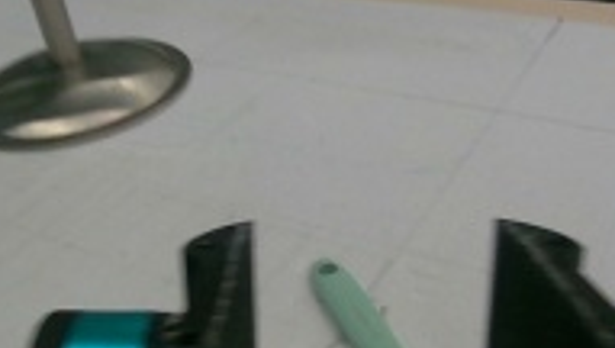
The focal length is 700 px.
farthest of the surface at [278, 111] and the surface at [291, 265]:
the surface at [278, 111]
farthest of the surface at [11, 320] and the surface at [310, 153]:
the surface at [310, 153]
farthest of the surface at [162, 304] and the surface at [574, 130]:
the surface at [574, 130]
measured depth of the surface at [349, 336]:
246 mm
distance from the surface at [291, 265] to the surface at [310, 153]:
87 mm
